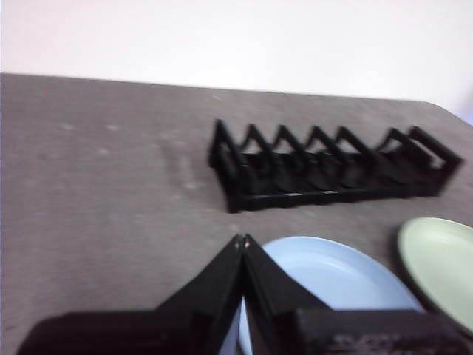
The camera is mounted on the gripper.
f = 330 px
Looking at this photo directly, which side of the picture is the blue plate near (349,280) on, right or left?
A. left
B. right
B
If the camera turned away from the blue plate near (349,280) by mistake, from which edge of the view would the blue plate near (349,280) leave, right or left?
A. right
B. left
A
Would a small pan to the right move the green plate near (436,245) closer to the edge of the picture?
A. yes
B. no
B
